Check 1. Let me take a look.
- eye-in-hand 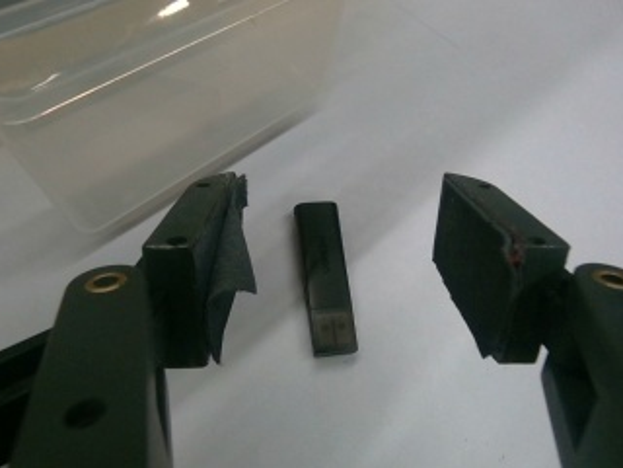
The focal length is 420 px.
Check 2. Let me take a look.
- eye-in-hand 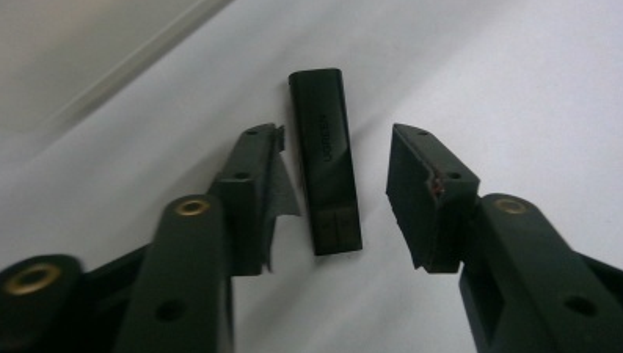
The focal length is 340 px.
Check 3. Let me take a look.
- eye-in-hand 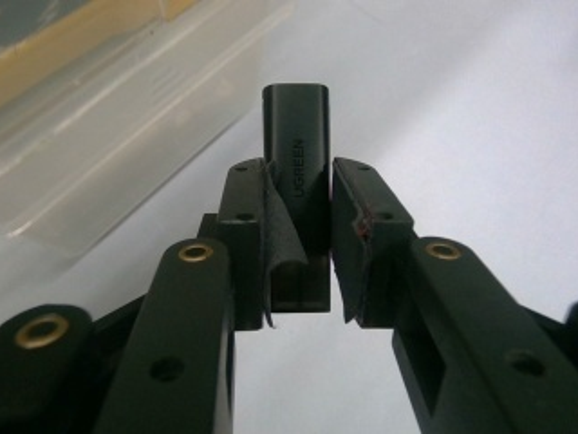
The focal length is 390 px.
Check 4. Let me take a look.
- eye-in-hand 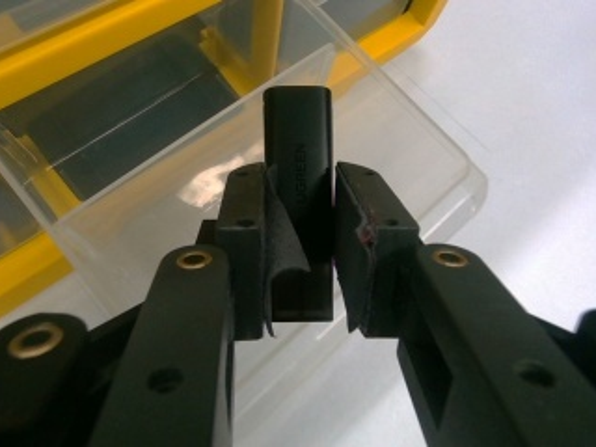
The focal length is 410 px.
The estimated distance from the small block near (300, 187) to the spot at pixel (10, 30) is 8 centimetres.
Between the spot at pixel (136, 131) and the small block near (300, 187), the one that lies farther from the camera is the spot at pixel (136, 131).
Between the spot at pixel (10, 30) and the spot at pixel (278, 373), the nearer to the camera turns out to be the spot at pixel (10, 30).
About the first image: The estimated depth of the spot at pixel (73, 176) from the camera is 12 centimetres.
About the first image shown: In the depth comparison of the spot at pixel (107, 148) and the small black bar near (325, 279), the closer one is the spot at pixel (107, 148).
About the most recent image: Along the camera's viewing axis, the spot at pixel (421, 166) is 26 centimetres out.
